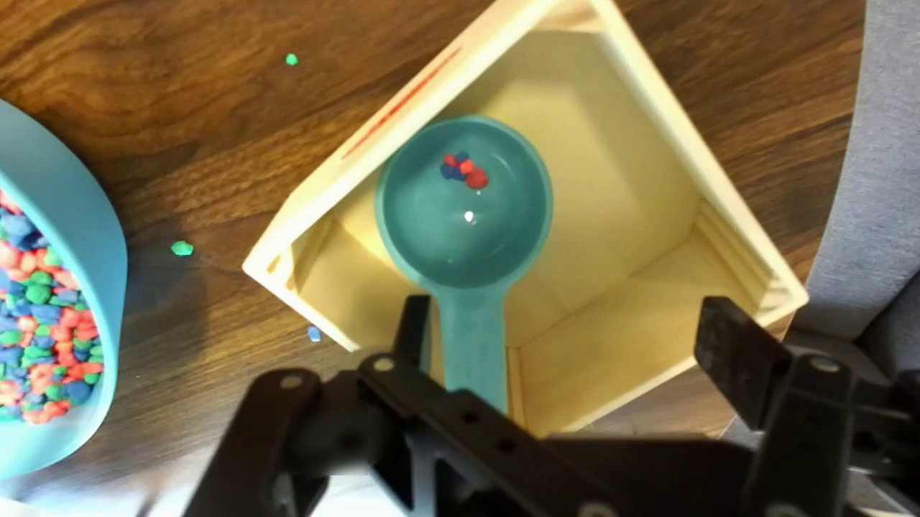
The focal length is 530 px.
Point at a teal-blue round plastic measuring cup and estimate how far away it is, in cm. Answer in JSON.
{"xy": [464, 234], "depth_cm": 20.5}
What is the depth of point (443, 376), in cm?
19.4
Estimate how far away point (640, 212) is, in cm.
22.1
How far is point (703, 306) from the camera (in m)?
0.157
